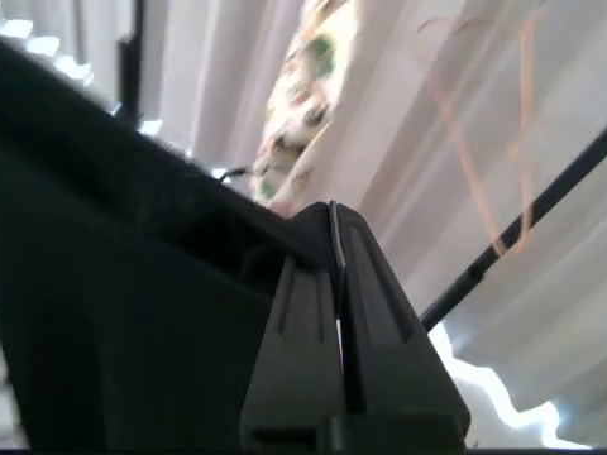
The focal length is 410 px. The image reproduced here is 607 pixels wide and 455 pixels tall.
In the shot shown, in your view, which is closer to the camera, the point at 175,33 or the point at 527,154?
the point at 527,154

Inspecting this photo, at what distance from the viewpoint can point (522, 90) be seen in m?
0.89

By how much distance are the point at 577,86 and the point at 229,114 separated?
0.99 meters

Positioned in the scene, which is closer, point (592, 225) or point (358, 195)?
point (592, 225)

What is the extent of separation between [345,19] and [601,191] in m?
0.78

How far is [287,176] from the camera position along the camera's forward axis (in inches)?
20.11

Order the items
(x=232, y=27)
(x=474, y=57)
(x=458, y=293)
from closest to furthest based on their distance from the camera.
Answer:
(x=458, y=293)
(x=474, y=57)
(x=232, y=27)

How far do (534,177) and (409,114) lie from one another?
0.33 m

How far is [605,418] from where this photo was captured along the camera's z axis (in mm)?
1144

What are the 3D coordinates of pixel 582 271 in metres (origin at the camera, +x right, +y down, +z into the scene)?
(0.677, 0.106, 0.995)

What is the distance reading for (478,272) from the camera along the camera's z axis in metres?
0.60

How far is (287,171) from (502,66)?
2.143 ft

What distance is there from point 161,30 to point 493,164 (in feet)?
3.64

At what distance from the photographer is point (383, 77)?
1.04m

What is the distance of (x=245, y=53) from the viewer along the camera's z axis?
123.5 centimetres

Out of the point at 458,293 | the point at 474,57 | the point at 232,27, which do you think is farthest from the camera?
the point at 232,27

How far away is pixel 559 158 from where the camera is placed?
0.90 metres

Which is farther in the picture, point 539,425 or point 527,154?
point 539,425

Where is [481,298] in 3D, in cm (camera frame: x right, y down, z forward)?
(50.8, 20.3, 117.3)

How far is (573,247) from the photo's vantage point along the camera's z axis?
979 mm

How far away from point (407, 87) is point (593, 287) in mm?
668

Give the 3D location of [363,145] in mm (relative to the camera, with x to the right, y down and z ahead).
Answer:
(168, -232, 1153)

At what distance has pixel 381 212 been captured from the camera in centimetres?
121.9
